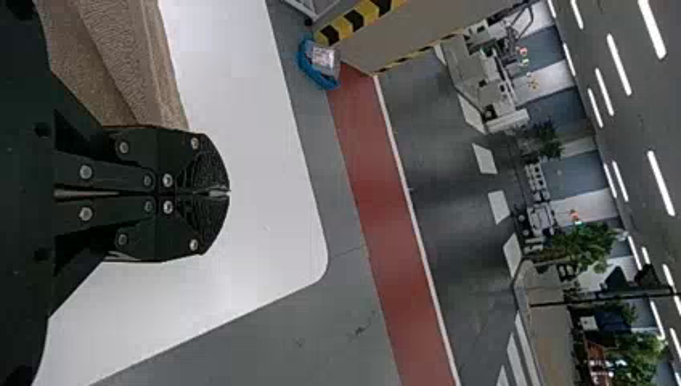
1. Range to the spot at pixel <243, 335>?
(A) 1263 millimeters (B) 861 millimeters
(A) 1263 millimeters
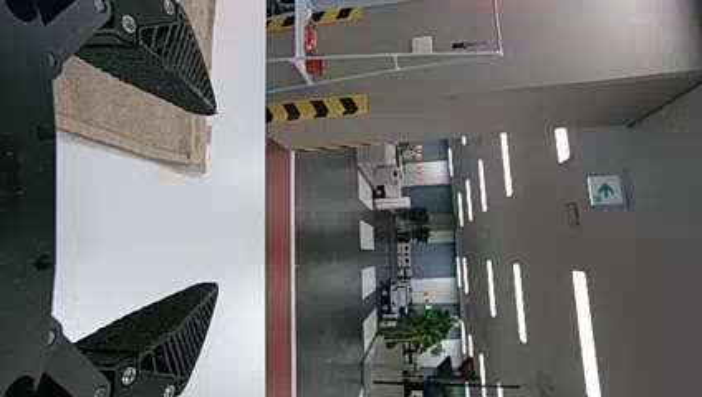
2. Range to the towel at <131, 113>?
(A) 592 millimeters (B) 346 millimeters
(B) 346 millimeters
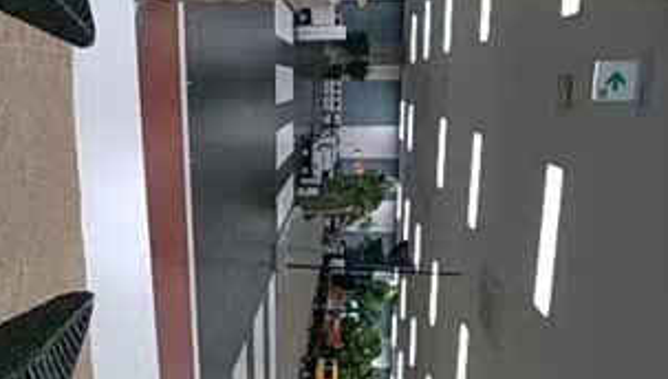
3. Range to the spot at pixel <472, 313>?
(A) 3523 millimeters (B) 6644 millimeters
(B) 6644 millimeters
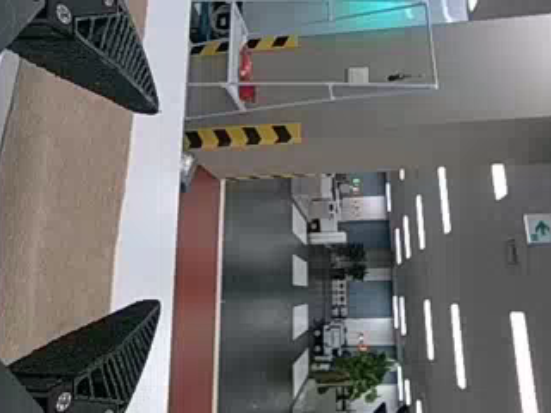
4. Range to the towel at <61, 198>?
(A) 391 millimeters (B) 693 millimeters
(A) 391 millimeters
